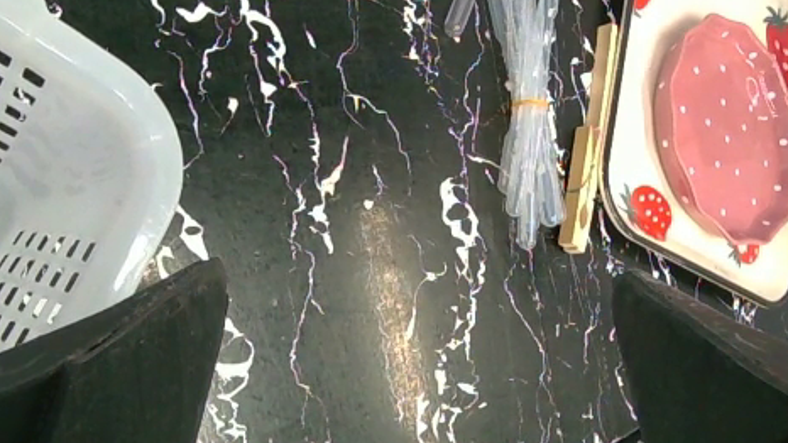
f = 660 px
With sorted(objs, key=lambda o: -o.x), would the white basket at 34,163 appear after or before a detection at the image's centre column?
After

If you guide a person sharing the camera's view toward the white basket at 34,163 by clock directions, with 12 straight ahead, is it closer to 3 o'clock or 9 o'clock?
9 o'clock

